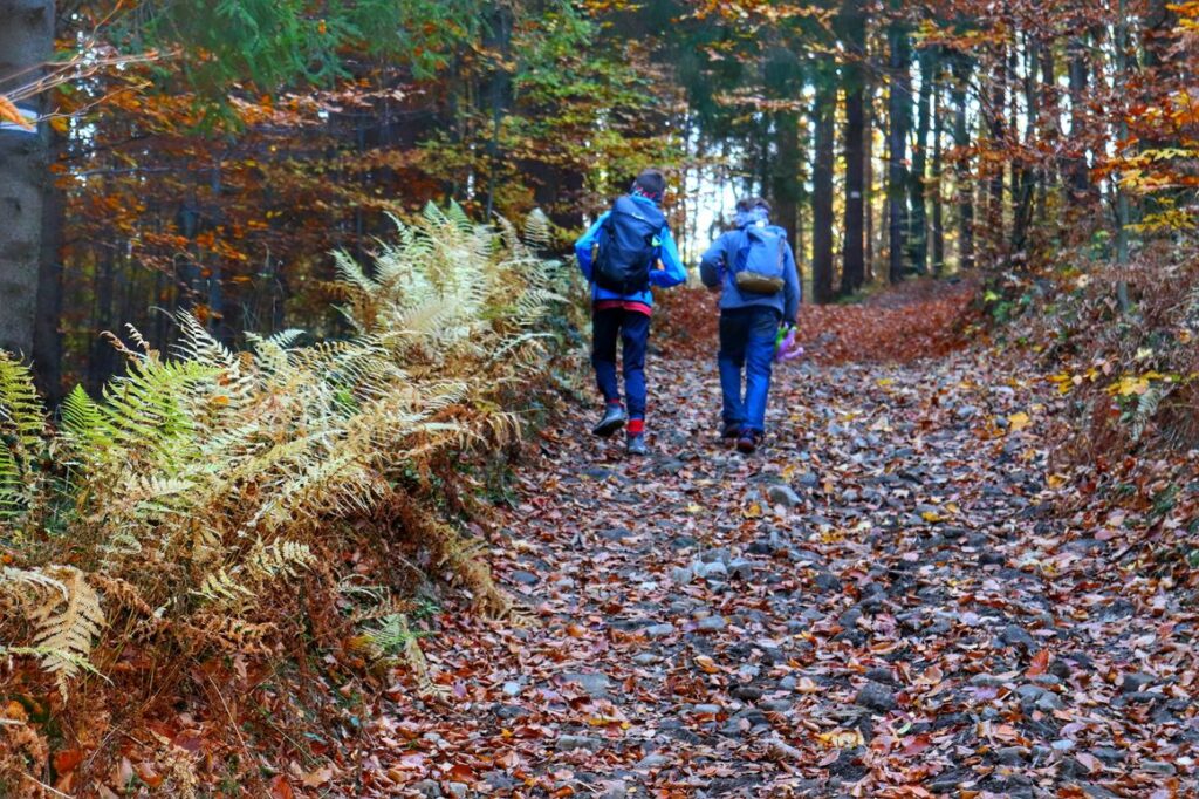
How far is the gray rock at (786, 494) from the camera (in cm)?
871.1
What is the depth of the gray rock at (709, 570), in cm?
732.8
